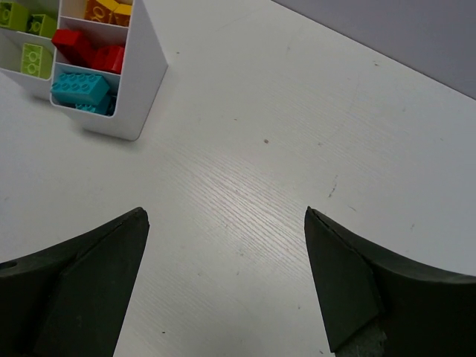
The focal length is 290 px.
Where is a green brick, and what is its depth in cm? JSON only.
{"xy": [37, 59], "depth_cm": 39.7}
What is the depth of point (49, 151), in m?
0.43
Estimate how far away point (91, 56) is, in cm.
37.2
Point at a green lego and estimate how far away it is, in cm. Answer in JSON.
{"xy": [15, 16], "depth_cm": 37.3}
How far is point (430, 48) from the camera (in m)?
0.39
